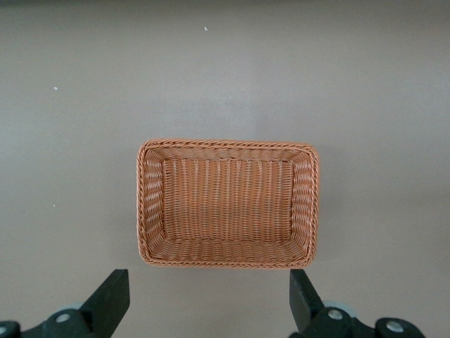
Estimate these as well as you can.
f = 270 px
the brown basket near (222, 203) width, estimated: 237mm
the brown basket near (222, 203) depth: 570mm
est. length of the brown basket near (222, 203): 337mm
